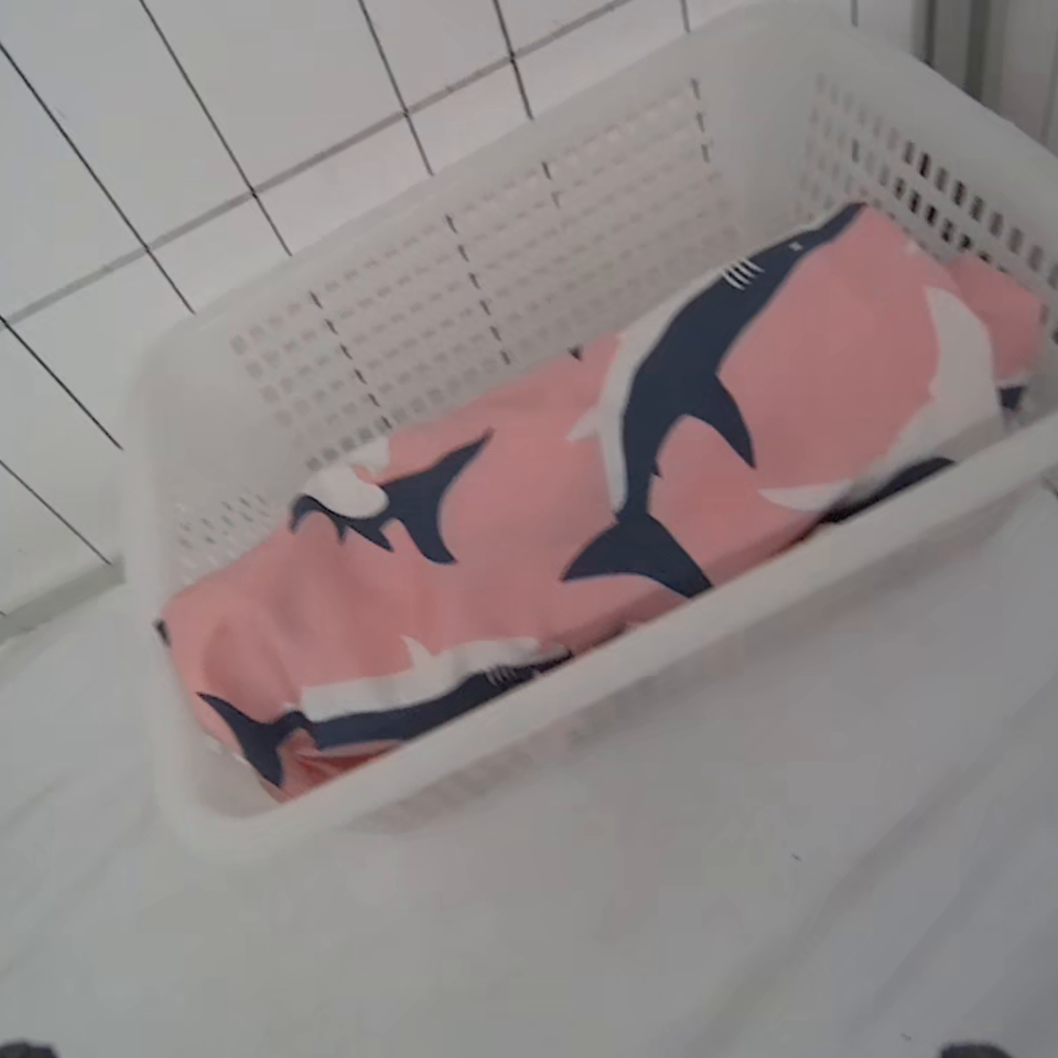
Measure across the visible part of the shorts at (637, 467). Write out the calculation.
Actual span ≈ 31.7 cm
Edge pixels: (189, 694), (1012, 279)
Apparent span = √((1012 - 189)² + (694 - 279)²) = 922 px
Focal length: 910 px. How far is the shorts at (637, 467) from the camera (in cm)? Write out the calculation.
Distance = focal length · actual span / apparent span = 910 · 31.7 / 922 = 31.3 cm
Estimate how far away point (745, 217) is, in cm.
46.6
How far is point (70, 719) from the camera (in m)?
0.488
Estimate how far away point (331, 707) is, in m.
0.319
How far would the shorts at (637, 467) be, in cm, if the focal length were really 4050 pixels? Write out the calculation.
Distance = focal length · actual span / apparent span = 4050 · 31.7 / 922 = 139.2 cm
